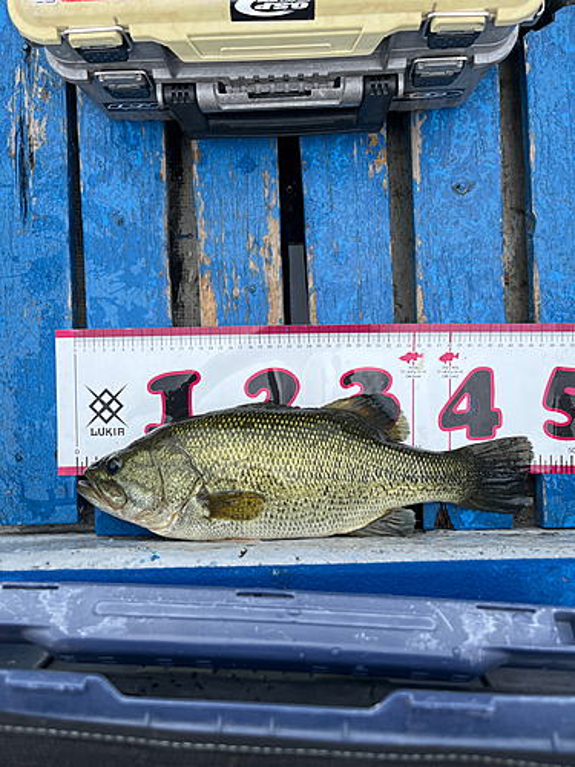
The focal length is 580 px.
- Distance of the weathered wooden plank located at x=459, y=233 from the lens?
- 59.6cm.
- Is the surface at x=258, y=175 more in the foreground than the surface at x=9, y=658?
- No.
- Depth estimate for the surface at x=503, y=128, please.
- 61.5cm.
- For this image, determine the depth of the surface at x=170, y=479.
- 53.5cm.
